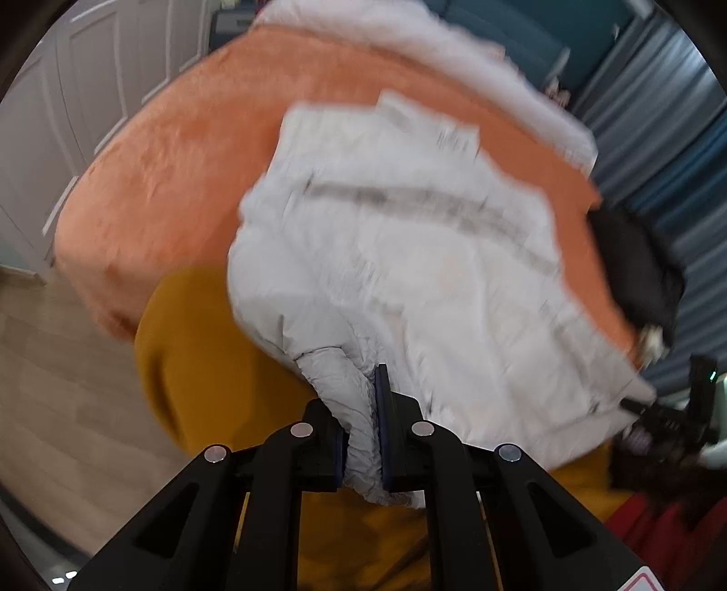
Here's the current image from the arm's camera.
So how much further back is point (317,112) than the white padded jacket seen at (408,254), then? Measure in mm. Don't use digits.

Eighty-eight millimetres

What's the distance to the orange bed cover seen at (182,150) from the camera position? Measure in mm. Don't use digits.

Three hundred ten millimetres

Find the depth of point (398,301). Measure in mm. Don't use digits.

Two hundred thirty-seven millimetres

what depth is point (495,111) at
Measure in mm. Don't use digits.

Eight hundred fifty-nine millimetres

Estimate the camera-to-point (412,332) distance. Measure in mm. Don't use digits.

Two hundred twenty-seven millimetres

